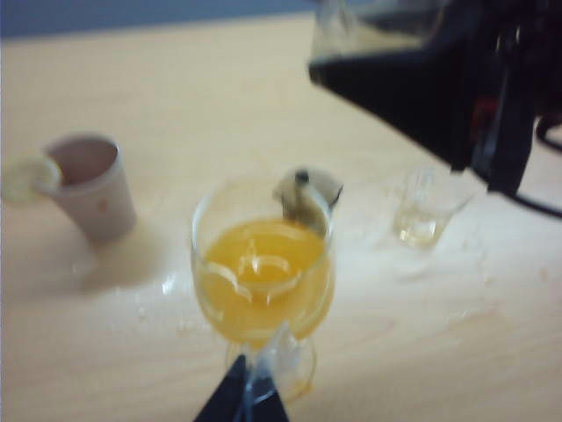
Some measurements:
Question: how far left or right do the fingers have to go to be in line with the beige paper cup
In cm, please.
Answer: Left: 16.1 cm

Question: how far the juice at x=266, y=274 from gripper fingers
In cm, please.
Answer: About 12.0 cm

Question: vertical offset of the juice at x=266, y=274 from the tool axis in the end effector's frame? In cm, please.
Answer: Down: 5.4 cm

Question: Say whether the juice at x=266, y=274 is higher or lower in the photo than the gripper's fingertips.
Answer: Higher

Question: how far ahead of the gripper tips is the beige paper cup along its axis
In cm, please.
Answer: About 24.1 cm

